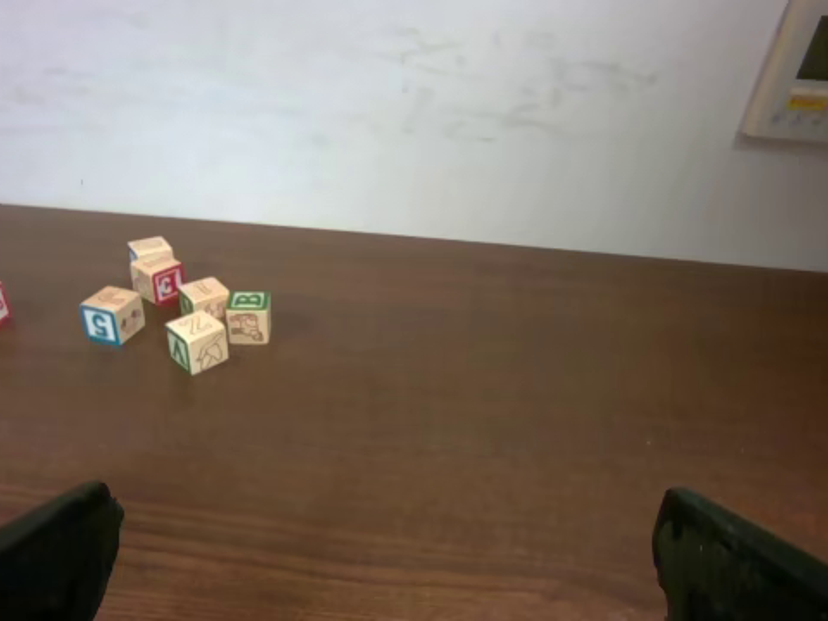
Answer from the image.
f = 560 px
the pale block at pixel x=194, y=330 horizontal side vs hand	left
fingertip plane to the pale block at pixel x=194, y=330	0.271m
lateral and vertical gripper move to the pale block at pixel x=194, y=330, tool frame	left by 0.132m, then down by 0.102m
